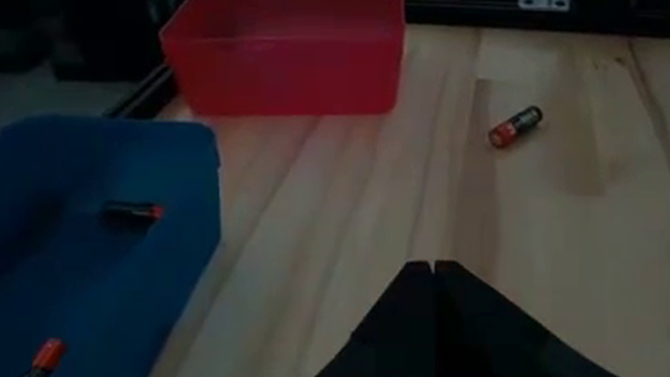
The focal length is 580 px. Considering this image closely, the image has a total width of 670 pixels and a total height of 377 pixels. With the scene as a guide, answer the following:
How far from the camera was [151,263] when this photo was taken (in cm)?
26.9

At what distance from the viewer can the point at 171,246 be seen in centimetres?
28.6

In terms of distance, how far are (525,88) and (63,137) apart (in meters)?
0.35

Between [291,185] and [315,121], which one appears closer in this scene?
[291,185]

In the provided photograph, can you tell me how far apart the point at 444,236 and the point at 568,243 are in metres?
0.07

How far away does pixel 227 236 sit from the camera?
35.9 centimetres

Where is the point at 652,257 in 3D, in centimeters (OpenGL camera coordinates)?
(18.0, -3.9, -31.5)

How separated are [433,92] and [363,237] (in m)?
0.19

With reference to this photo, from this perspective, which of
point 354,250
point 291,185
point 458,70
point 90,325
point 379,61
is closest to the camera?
point 90,325

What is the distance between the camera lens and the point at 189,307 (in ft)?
1.03

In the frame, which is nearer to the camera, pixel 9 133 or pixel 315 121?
pixel 9 133

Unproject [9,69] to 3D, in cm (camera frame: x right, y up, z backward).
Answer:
(-140.6, 52.0, -262.8)

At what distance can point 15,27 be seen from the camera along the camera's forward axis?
8.417 ft

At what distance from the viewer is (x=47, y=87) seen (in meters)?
2.50

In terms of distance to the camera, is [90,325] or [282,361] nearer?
[90,325]

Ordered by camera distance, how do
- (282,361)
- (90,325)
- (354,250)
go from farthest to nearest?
1. (354,250)
2. (282,361)
3. (90,325)

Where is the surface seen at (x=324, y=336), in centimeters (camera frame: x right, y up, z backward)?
(-0.5, -7.4, -29.2)

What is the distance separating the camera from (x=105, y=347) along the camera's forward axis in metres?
0.24

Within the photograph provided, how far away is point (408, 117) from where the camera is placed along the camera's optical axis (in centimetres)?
45.5

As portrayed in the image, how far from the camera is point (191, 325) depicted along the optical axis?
30.5 cm

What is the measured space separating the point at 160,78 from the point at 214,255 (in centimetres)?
21.3

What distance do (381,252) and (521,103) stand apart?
0.21 metres

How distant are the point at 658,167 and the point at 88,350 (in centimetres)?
35.9
